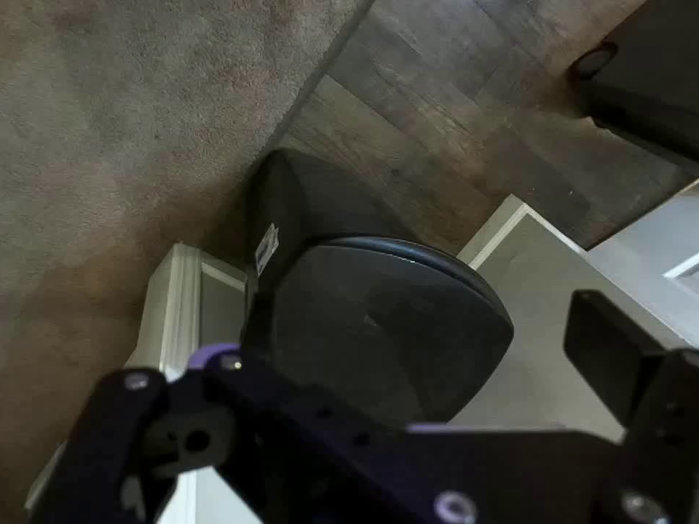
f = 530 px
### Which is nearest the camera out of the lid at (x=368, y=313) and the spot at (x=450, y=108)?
lid at (x=368, y=313)

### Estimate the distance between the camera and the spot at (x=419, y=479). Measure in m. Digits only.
0.07

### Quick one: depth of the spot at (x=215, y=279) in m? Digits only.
1.21

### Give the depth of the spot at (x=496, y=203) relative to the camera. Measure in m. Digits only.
1.47

